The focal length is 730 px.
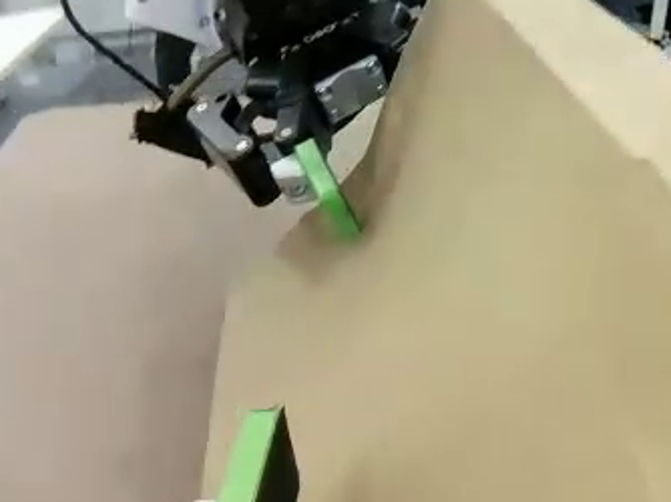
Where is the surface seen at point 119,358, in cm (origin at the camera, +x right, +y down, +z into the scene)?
(-13.1, 6.5, 42.5)

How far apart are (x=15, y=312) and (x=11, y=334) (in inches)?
0.94

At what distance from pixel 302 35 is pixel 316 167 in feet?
0.288

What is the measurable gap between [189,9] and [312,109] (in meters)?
0.114

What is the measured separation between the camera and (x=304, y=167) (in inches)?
10.89

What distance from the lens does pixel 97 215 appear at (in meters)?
0.569

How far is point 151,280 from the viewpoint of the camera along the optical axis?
49.6 cm

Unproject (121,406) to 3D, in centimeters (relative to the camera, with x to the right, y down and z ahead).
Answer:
(-12.1, 8.7, 39.1)

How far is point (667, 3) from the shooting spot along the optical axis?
2252 mm

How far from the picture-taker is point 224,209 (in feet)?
1.888

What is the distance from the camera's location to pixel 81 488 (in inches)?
13.42

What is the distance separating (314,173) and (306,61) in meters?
0.073

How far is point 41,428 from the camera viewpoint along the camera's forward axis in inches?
14.79

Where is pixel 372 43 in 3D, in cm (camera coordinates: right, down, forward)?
(1.6, -9.3, 31.6)

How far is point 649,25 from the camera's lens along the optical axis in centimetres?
216.0

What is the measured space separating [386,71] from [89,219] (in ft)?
1.109

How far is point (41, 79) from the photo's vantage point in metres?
3.268
